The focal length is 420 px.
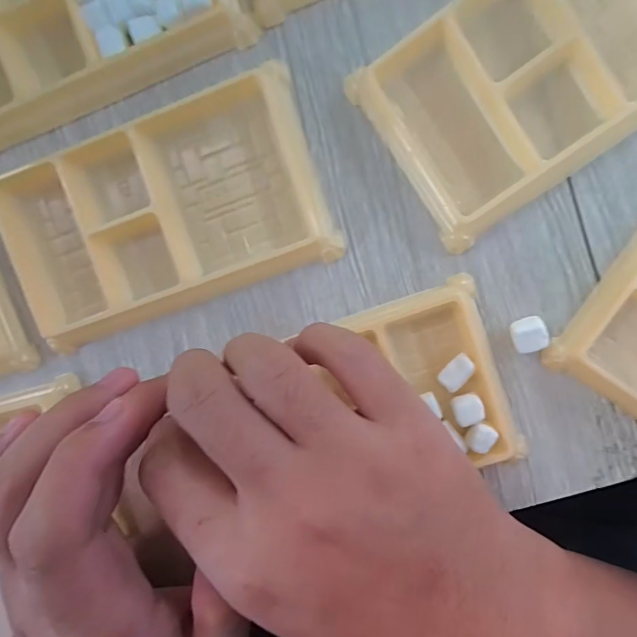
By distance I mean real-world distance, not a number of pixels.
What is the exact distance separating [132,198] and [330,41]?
104 millimetres

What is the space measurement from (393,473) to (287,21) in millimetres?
174

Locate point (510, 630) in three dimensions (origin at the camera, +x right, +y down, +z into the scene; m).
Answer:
(0.058, 0.095, 0.114)

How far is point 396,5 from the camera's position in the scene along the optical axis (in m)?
0.169

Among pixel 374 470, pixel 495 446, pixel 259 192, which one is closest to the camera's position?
pixel 374 470

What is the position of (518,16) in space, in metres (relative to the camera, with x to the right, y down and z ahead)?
(0.074, -0.110, 0.154)

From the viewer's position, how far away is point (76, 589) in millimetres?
122

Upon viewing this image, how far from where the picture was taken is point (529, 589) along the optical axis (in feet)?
0.384

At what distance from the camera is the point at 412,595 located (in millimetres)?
113

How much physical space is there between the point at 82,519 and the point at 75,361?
3.98 inches

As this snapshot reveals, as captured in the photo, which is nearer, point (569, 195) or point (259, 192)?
point (569, 195)

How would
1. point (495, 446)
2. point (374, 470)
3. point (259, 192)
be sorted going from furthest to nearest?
point (259, 192), point (495, 446), point (374, 470)

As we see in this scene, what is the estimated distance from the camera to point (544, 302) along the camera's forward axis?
160mm

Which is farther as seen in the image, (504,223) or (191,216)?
(191,216)

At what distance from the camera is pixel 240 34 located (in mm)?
179

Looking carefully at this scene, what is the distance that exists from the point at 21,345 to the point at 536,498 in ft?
0.777

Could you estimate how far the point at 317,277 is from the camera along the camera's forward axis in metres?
0.181

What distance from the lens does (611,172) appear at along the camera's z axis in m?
0.152

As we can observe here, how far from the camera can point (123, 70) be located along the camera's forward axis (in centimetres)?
18.7

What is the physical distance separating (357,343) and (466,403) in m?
0.058

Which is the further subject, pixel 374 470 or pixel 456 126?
pixel 456 126

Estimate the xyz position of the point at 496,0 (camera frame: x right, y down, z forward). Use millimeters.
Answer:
(65, -113, 152)

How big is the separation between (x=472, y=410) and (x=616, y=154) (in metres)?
0.113
